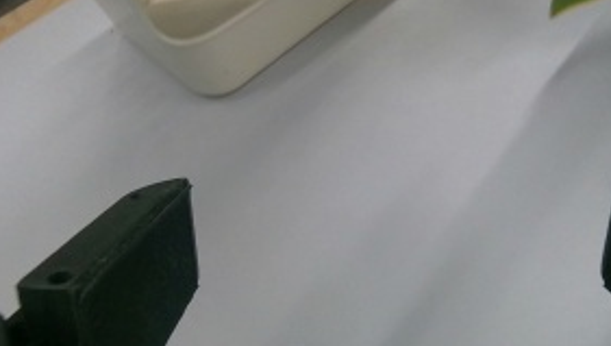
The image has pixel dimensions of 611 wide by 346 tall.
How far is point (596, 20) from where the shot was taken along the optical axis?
26.0cm

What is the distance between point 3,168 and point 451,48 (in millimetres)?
266

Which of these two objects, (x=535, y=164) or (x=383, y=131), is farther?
(x=383, y=131)

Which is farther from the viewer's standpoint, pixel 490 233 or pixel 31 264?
pixel 31 264

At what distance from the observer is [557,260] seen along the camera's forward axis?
0.19 metres

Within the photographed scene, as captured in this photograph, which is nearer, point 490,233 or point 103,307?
point 103,307

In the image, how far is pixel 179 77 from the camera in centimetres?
27.2

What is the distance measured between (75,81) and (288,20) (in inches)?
5.81

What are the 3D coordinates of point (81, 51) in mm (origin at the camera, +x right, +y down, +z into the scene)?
(-149, -82, 331)

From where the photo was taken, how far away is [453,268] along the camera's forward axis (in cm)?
19.9

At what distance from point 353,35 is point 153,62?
0.13 meters

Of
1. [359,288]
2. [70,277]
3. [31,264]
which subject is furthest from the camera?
[31,264]

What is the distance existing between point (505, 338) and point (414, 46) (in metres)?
0.17

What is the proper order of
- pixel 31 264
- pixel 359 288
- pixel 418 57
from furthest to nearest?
pixel 418 57 → pixel 31 264 → pixel 359 288

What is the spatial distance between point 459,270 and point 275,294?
0.08m

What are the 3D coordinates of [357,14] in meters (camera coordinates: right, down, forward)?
(0.034, -0.102, 0.300)

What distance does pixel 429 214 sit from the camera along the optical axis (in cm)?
21.5

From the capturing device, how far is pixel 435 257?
0.666 feet

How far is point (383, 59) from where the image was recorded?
0.899 feet

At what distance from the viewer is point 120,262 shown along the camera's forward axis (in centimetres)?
7.2

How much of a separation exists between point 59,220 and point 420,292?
0.19 meters

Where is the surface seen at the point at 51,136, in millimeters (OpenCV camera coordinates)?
(-149, -22, 291)

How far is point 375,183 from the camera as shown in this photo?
0.23 m
